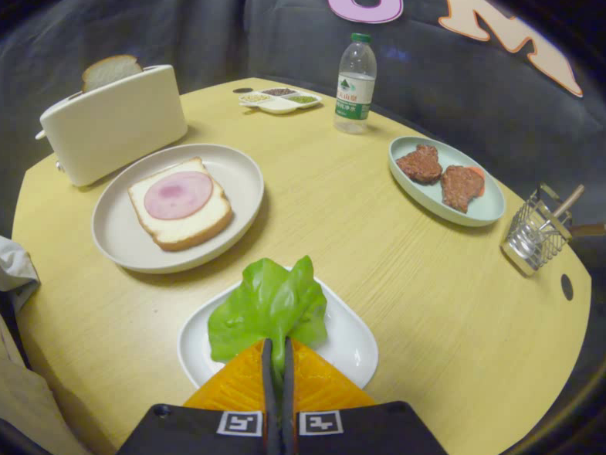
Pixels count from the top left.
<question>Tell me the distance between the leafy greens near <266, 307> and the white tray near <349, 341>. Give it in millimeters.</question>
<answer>97</answer>
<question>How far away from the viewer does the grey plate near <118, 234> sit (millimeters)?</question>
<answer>231</answer>
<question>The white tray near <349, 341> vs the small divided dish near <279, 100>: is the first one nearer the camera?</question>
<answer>Yes</answer>
